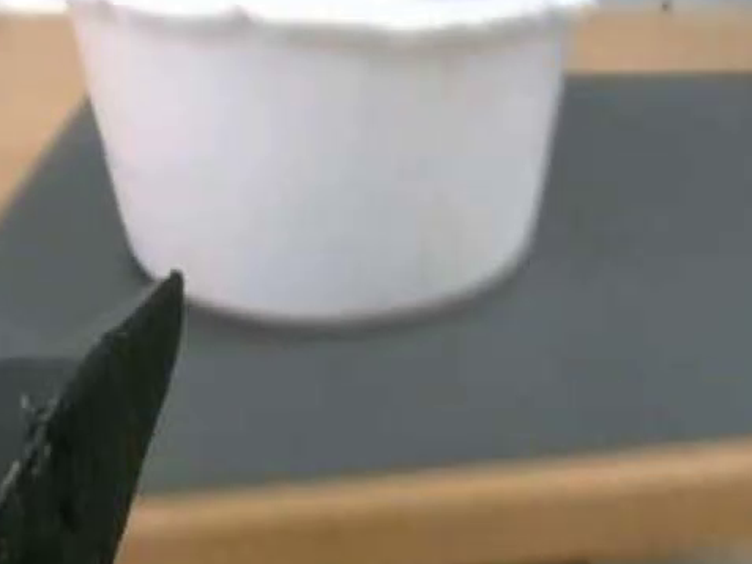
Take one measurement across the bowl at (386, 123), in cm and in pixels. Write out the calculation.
True size: about 18.9 cm
Edges: (96, 123), (555, 123)
Apparent size = 555 - 96 = 459 px
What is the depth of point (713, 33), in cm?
76.9
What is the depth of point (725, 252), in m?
0.384
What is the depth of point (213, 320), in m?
0.319
